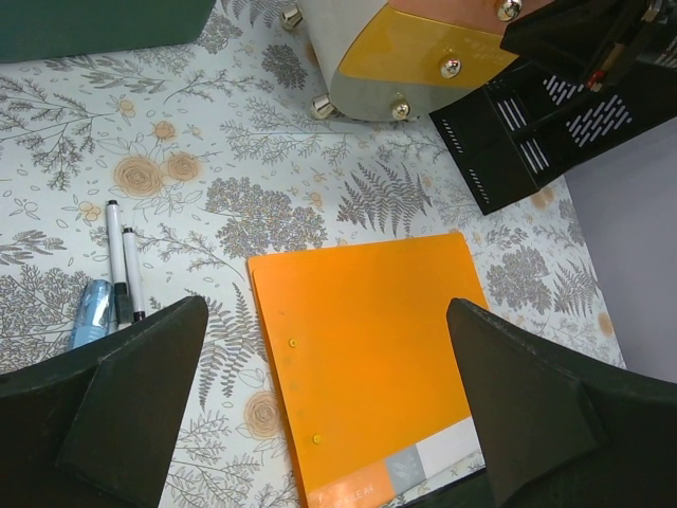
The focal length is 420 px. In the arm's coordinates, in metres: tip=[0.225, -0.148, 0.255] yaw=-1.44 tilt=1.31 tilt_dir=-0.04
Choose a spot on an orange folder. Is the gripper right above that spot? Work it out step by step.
Orange folder: pixel (370, 339)
Spot straight below the gripper: (175, 372)
Error right in the image ~ 0.187 m
Error up in the image ~ 0.044 m
Image right, in the arm's axes = (cos(yaw), sin(yaw)) = (cos(-1.44), sin(-1.44)) = (0.130, -0.991)
Image up, in the arm's axes = (-sin(yaw), cos(yaw)) = (0.991, 0.130)
Move = error right * image right + error up * image up = 0.187 * (0.130, -0.991) + 0.044 * (0.991, 0.130) = (0.068, -0.180) m
New position = tip + move = (0.225, -0.148) + (0.068, -0.180) = (0.293, -0.328) m
Length of the move = sqrt(0.068**2 + (-0.180)**2) = 0.192 m
Lined up (within 0.02 m)? 0.192 >= 0.02, so no
